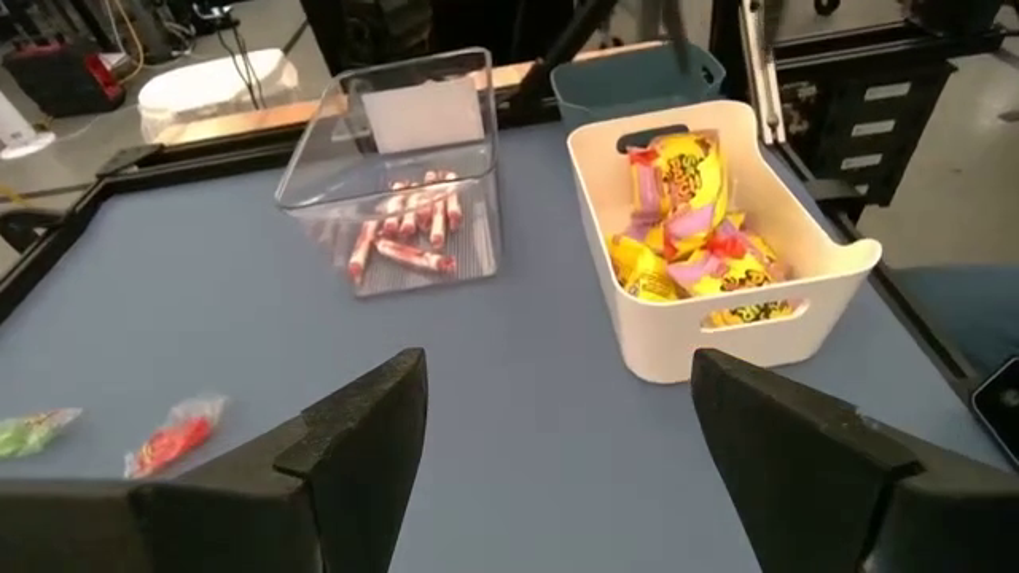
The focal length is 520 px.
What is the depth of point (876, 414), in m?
0.283
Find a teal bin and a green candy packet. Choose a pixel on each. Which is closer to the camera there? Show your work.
Teal bin: at (624, 85), depth ≈ 53.4 cm
Green candy packet: at (29, 432), depth ≈ 35.2 cm
Compare the depths: 35.2 < 53.4
Closer: green candy packet
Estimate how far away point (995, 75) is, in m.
1.994
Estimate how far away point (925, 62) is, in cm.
53.6
